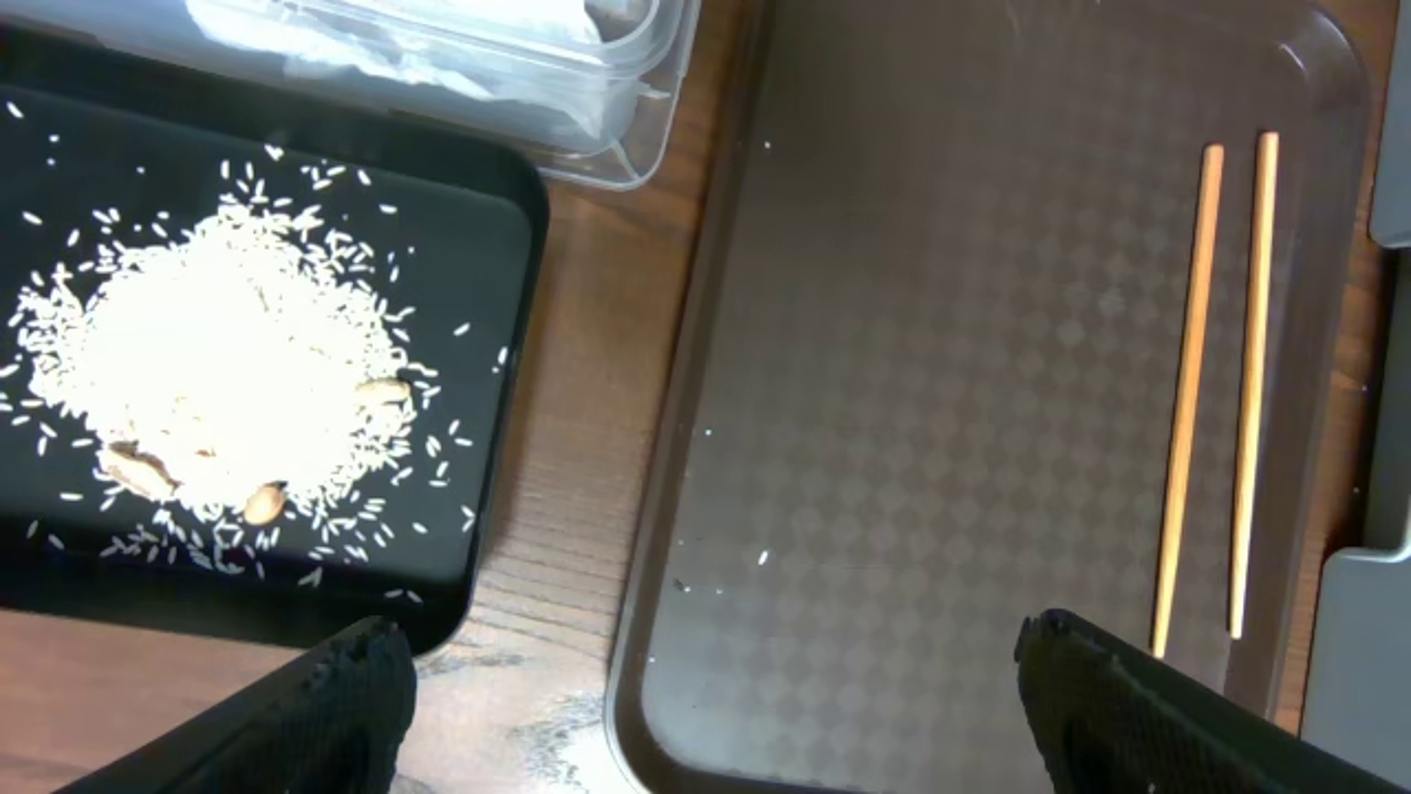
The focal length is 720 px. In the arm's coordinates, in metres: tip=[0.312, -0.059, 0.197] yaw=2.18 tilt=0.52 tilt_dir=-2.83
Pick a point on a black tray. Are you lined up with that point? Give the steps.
Black tray: at (148, 120)
Spot straight below the gripper: (625, 499)
Error right in the picture ≈ -0.183 m
Error up in the picture ≈ 0.146 m
Picture right, in the arm's axes = (cos(yaw), sin(yaw)) = (cos(2.18), sin(2.18)) = (-0.572, 0.820)
Picture up, in the arm's axes = (-sin(yaw), cos(yaw)) = (-0.820, -0.572)
Move = error right * picture right + error up * picture up = -0.183 * (-0.572, 0.820) + 0.146 * (-0.820, -0.572) = (-0.015, -0.234) m
New position = tip + move = (0.312, -0.059) + (-0.015, -0.234) = (0.297, -0.293) m
Distance to move = sqrt((-0.015)^2 + (-0.234)^2) = 0.234 m
Lined up (within 0.02 m)? 0.234 >= 0.02, so no
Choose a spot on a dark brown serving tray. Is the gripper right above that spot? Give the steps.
Dark brown serving tray: at (909, 486)
Spot straight below the gripper: (625, 499)
Error right in the picture ≈ 0.124 m
Error up in the picture ≈ 0.005 m
Picture right, in the arm's axes = (cos(yaw), sin(yaw)) = (cos(2.18), sin(2.18)) = (-0.572, 0.820)
Picture up, in the arm's axes = (-sin(yaw), cos(yaw)) = (-0.820, -0.572)
Move = error right * picture right + error up * picture up = 0.124 * (-0.572, 0.820) + 0.005 * (-0.820, -0.572) = (-0.075, 0.099) m
New position = tip + move = (0.312, -0.059) + (-0.075, 0.099) = (0.237, 0.040) m
Distance to move = sqrt((-0.075)^2 + 0.099^2) = 0.124 m
Lined up (within 0.02 m)? 0.124 >= 0.02, so no
